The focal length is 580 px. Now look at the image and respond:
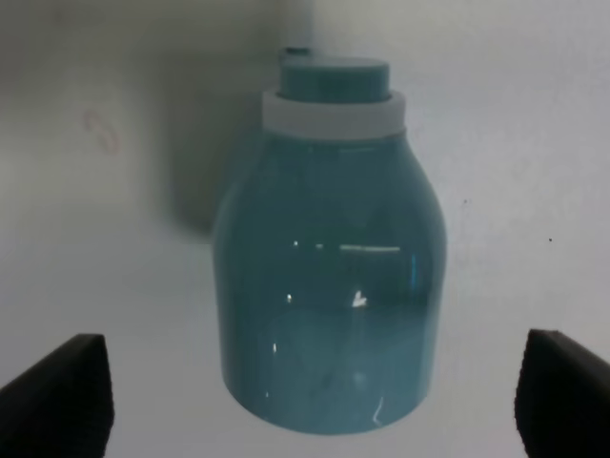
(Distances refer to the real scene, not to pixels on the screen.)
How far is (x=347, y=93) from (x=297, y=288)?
89 mm

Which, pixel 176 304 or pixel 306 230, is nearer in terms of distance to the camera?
pixel 306 230

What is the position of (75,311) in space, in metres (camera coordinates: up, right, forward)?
(-0.030, -0.086, 0.217)

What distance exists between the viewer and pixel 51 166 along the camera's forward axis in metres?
0.196

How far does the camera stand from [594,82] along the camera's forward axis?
0.198 m

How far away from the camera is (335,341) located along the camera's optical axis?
12.5 cm

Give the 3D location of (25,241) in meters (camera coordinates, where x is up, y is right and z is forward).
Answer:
(-0.004, -0.099, 0.206)

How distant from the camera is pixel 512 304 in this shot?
228mm

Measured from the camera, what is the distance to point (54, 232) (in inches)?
8.08

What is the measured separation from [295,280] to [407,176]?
0.306ft

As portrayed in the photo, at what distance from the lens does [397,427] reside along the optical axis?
0.248 m

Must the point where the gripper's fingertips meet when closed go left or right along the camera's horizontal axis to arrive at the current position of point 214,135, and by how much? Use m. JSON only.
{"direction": "left", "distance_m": 0.033}

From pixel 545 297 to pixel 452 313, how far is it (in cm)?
3.7

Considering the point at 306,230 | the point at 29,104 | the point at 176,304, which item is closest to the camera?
the point at 306,230

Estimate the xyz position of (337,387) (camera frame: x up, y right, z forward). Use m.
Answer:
(-0.035, 0.007, 0.130)

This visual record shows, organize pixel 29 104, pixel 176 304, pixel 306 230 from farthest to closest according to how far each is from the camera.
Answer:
pixel 176 304, pixel 29 104, pixel 306 230

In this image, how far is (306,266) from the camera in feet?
0.399

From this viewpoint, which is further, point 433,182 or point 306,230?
point 433,182

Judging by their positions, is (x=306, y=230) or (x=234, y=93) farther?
(x=234, y=93)

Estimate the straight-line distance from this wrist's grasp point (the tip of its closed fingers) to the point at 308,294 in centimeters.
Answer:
1.7

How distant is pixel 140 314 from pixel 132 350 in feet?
0.054

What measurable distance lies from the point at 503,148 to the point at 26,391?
0.168 m

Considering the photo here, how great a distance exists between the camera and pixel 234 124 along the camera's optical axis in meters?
0.195

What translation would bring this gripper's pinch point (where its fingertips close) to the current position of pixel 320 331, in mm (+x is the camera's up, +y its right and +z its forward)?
(8, 0, 4)

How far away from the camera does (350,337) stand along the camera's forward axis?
0.411ft

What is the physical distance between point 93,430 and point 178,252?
105mm

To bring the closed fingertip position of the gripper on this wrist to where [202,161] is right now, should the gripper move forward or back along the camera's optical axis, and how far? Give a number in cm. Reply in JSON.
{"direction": "forward", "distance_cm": 7.9}
